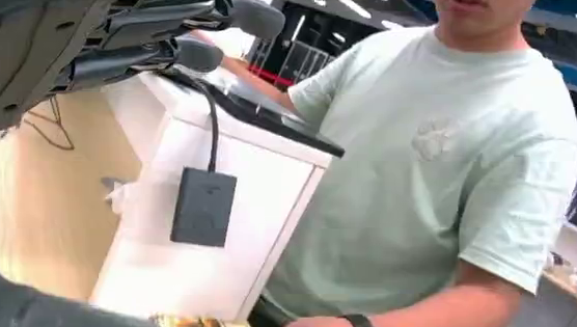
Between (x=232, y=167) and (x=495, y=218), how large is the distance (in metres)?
0.340

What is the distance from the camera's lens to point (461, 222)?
62.6cm

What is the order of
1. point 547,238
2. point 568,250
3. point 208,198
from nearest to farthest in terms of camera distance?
point 208,198 < point 547,238 < point 568,250

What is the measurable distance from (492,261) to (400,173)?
179 mm

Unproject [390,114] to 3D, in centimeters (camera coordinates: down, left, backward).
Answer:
(-7.4, -15.8, -71.2)

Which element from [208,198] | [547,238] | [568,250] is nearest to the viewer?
[208,198]

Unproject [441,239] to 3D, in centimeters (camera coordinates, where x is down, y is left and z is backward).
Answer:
(10.9, -21.8, -64.4)

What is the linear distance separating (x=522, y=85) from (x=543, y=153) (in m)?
0.109

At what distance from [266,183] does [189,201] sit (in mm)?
118

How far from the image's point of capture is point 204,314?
0.535 meters

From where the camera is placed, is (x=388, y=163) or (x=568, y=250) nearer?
(x=388, y=163)

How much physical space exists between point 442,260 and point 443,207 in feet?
0.269

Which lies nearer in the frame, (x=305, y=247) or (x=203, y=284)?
(x=203, y=284)

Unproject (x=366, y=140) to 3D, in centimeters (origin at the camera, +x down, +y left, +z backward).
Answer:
(-3.5, -12.3, -72.0)

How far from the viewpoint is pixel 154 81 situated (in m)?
0.472

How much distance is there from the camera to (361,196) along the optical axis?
0.702m

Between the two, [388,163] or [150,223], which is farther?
[388,163]

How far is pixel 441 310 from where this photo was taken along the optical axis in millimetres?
533

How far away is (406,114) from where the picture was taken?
2.276 feet

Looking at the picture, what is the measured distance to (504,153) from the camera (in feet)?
1.981

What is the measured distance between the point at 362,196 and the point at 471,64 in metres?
0.248

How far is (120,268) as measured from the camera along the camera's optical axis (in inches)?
17.75

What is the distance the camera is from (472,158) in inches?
24.55
